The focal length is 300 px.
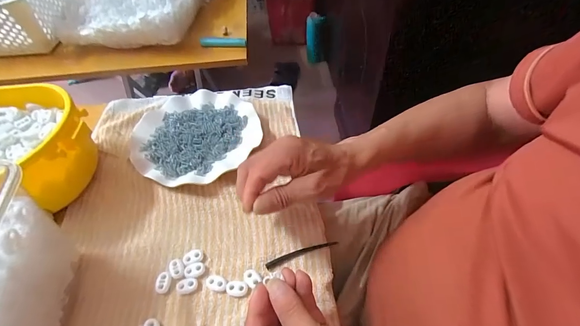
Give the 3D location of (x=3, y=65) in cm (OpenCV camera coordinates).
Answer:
(-62.3, -21.1, 65.6)

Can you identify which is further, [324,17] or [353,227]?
[324,17]

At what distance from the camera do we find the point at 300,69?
1.33 meters

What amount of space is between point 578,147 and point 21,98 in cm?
59.6

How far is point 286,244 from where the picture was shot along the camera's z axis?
13.85 inches

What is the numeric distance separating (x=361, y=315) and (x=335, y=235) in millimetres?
97

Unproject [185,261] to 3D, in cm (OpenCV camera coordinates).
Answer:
(-11.6, 11.0, 33.6)

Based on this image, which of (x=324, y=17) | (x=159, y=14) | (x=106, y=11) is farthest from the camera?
(x=324, y=17)

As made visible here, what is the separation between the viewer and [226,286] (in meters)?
0.32

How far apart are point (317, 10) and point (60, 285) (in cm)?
131.1

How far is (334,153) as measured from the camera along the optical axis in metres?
0.30

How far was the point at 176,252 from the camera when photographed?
0.35m

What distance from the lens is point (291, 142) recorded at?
298mm

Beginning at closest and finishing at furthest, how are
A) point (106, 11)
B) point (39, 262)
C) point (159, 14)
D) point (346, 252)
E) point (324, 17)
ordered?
1. point (39, 262)
2. point (346, 252)
3. point (159, 14)
4. point (106, 11)
5. point (324, 17)

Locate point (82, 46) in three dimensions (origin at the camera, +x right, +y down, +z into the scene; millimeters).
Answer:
(-432, -243, 629)

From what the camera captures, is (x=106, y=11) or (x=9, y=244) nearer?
(x=9, y=244)

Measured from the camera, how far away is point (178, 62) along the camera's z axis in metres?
0.61

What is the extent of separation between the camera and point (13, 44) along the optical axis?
62.1cm

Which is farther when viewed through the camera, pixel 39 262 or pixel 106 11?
pixel 106 11

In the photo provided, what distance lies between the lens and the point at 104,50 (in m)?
0.63

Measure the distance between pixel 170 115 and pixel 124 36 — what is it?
266 mm

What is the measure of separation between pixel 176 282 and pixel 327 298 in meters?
0.16

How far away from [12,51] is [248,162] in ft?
2.21
